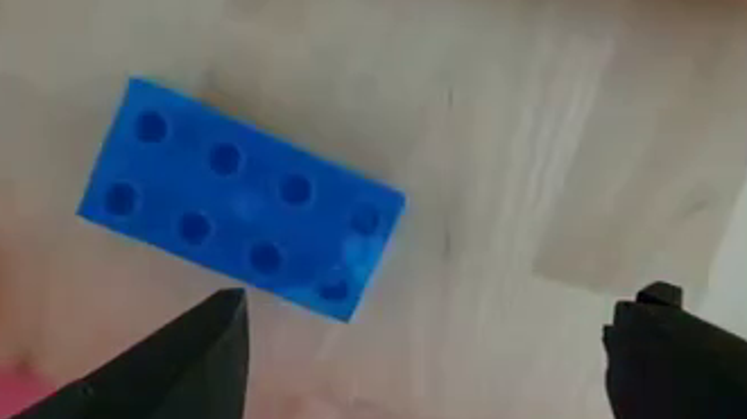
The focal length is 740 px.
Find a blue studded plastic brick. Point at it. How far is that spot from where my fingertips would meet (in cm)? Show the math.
Where the fingertips would meet: at (419, 315), depth ≈ 10.9 cm
Blue studded plastic brick: at (207, 189), depth ≈ 15.2 cm
Ahead = object depth - fingertip depth = 15.2 - 10.9 = 4.3 cm
Right of the fingertips ≈ -4.0 cm
Down from the fingertips ≈ -1.9 cm
Straight-line distance = sqrt(ahead^2 + right^2 + down^2) = sqrt(4.3^2 + (-4.0)^2 + (-1.9)^2) = 6.2 cm
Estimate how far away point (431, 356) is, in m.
0.186
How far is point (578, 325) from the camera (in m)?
0.190
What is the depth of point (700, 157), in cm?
18.7
